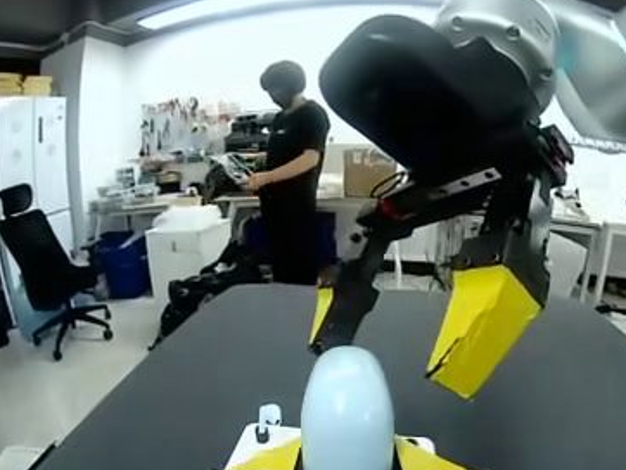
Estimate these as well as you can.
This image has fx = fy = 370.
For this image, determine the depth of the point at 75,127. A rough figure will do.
112 inches.
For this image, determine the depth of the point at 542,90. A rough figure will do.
7 inches.
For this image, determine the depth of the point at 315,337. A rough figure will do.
7 inches.
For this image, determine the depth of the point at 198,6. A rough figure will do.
101 inches.
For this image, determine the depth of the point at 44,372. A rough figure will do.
65 inches.
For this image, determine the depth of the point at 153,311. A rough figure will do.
99 inches.
